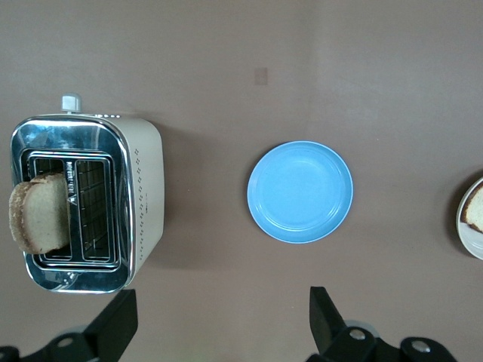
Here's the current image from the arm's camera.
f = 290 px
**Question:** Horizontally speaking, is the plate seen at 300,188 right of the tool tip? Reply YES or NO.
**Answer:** YES

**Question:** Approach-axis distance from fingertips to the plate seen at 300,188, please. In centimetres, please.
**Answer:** 40.2

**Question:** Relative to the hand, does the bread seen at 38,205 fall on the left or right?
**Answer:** left

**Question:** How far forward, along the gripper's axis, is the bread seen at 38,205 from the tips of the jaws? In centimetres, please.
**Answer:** 19.4

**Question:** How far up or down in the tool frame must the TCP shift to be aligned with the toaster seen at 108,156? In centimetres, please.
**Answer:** up by 7.9

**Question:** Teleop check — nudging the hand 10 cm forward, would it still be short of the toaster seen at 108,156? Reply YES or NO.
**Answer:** YES

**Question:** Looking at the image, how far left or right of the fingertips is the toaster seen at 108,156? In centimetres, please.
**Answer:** left by 16.2

